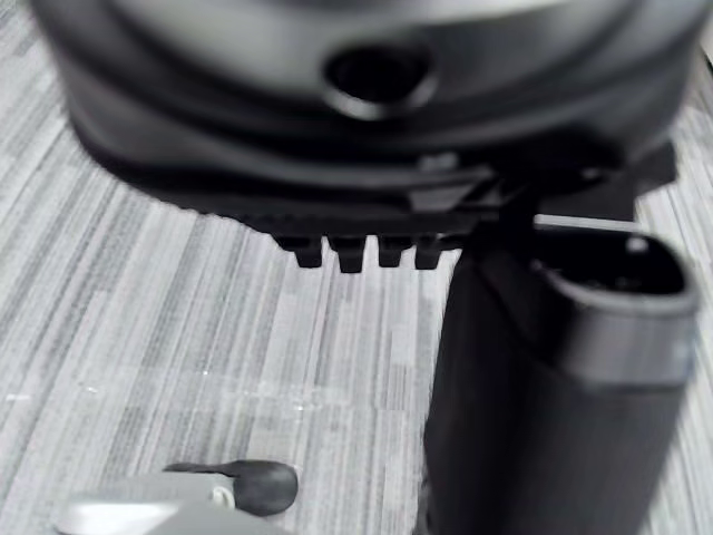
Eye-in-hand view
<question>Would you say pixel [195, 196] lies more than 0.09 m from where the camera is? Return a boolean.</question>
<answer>false</answer>
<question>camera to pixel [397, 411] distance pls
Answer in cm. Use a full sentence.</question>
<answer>Pixel [397, 411] sits 58.8 cm from the camera.</answer>
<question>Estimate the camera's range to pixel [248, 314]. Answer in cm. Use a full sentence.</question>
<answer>The range from the camera to pixel [248, 314] is 58.1 cm.</answer>
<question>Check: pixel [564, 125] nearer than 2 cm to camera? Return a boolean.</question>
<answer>false</answer>
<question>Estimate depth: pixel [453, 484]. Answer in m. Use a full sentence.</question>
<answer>From the lens, pixel [453, 484] is about 0.058 m away.</answer>
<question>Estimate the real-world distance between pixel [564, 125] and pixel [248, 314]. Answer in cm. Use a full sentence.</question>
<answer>A straight line from pixel [564, 125] to pixel [248, 314] would be 59.2 cm long.</answer>
